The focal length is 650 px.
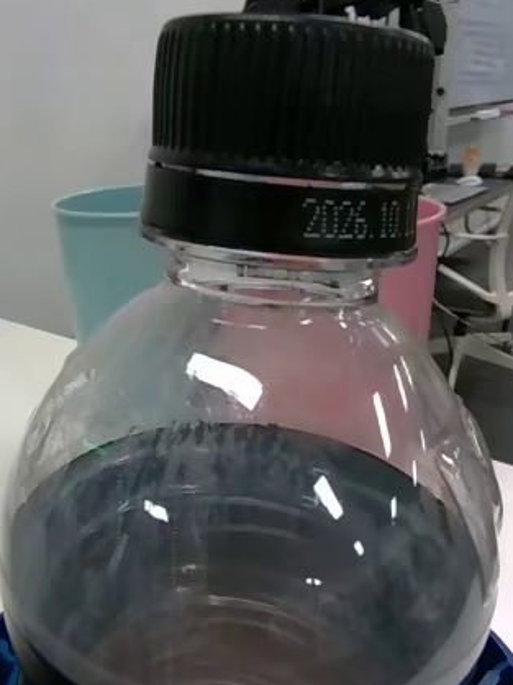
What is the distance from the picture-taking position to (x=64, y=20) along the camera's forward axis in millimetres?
1763

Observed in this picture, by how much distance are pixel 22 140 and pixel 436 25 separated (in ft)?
3.894

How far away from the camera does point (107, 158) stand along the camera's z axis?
1.969 m

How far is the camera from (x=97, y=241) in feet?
1.612

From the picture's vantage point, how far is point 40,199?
1.800 m

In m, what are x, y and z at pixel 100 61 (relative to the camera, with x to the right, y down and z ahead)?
(-0.449, -0.808, 1.884)

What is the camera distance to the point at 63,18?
1.757 m

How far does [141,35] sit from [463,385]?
1712 mm

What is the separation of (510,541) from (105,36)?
6.085ft

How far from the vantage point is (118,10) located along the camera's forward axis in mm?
1903

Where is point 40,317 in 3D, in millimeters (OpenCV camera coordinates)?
(-633, -73, 1869)

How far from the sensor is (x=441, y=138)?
3.269 m

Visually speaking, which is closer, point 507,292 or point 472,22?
point 507,292

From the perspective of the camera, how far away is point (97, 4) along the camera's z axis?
183.9cm

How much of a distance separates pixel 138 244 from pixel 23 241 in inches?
55.97

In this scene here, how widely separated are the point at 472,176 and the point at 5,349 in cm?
247.2

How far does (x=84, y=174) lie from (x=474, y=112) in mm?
2512

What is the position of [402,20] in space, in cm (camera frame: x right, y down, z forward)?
(20.2, -44.8, 93.2)

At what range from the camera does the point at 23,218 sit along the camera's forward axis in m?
1.765
